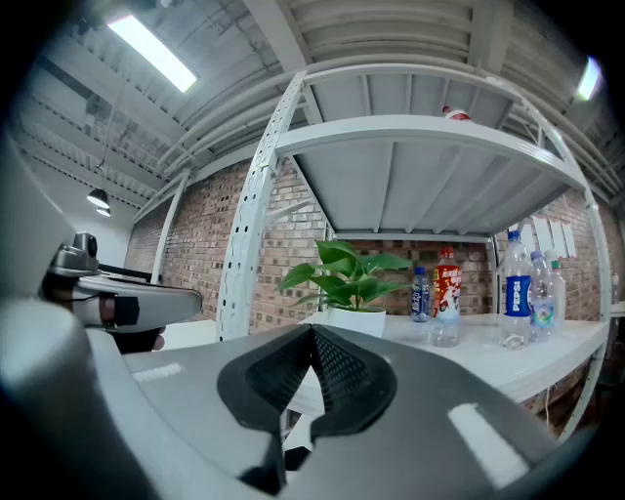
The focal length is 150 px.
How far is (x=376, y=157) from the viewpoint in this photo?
291 mm

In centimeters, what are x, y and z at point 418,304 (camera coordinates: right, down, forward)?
(38.1, 19.7, 45.8)

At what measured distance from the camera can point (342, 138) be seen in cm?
22.0

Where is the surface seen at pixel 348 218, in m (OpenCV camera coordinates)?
(0.147, -0.140, 0.627)

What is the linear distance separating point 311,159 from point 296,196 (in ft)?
2.343

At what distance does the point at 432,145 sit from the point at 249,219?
39.3cm

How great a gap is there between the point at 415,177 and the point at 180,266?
209.4 cm

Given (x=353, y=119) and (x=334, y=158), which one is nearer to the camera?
(x=353, y=119)

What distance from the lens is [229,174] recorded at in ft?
4.621

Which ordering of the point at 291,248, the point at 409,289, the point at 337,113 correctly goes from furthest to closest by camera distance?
the point at 291,248, the point at 409,289, the point at 337,113

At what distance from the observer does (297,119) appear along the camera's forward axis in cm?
140.9

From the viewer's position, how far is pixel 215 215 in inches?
50.81

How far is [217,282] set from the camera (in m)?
1.065

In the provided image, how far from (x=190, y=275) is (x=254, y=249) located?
5.031 feet

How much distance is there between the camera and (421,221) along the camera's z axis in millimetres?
557

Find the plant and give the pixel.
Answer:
(349, 276)

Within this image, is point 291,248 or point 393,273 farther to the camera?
point 291,248

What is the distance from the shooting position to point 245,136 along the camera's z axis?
1652mm
